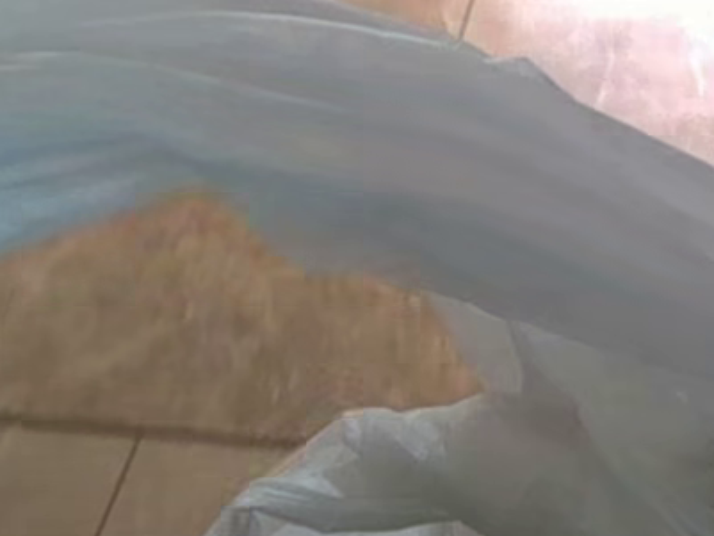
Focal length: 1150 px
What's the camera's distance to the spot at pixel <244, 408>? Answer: Depth: 92.8cm.
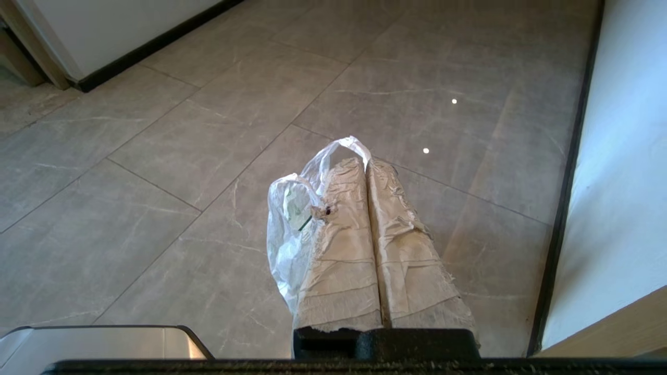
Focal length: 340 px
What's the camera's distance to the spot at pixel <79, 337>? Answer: Depth: 45.4cm.
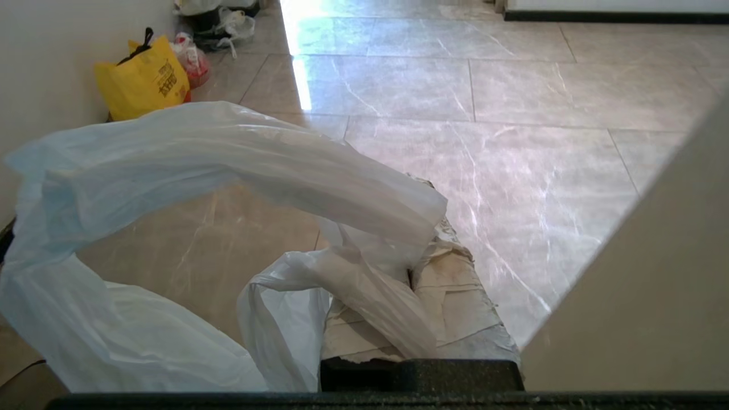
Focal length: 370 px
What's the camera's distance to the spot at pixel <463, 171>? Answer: Depth: 105.3cm.
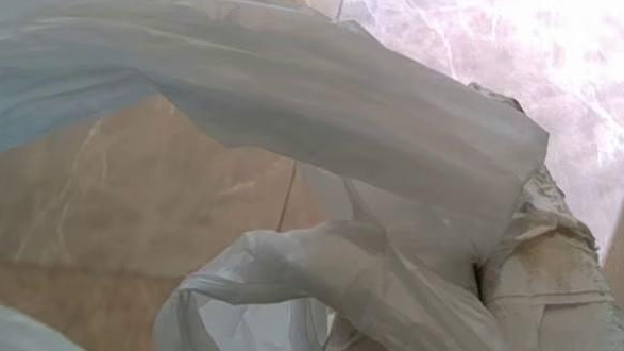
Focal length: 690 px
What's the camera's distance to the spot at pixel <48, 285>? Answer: Depth: 89.1cm.
